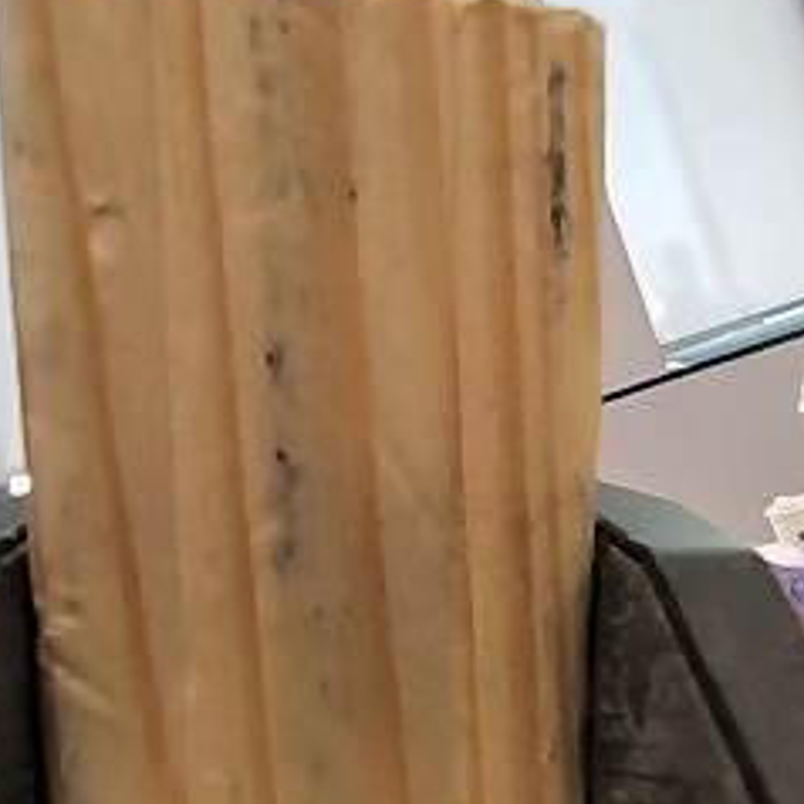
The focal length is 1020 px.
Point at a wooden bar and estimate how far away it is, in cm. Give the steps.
Location: (302, 184)
Opposite edges: (38, 592), (586, 592)
Apparent size = 586 − 38 = 548 px
Real size ≈ 4.1 cm
Depth = focal length × real size ÷ apparent size = 1020 × 4.1 ÷ 548 = 7.6 cm
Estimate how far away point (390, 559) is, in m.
0.07
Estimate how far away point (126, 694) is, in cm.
7.4
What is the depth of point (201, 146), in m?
0.07
